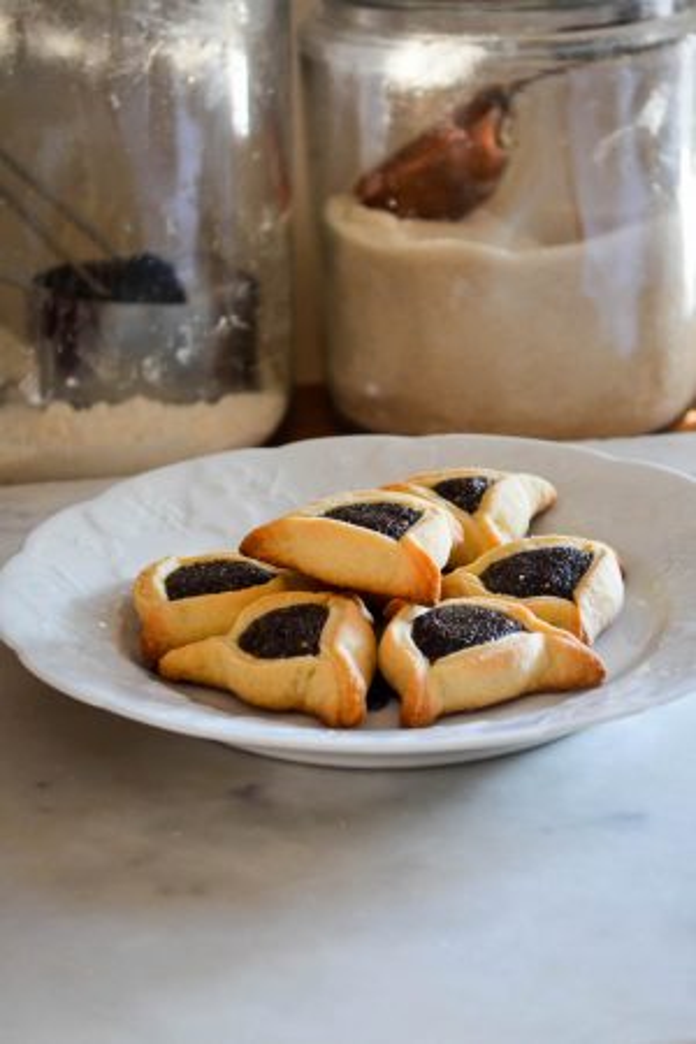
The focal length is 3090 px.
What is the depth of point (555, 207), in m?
1.293
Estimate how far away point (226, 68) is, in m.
1.275
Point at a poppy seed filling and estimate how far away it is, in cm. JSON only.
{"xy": [539, 574], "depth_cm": 105.5}
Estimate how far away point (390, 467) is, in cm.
119.2
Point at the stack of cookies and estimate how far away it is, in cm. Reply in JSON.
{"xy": [390, 604], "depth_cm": 103.8}
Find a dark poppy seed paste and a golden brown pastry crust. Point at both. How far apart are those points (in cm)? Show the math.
Dark poppy seed paste: pixel (460, 629), depth: about 101.0 cm
Golden brown pastry crust: pixel (483, 664), depth: about 99.4 cm
Gap across the image: about 1.3 cm
Depth gap = 101.0 - 99.4 = 1.6 cm
Distance = sqrt(gap across the image^2 + depth gap^2) = sqrt(1.3^2 + 1.6^2) = 2.1 cm
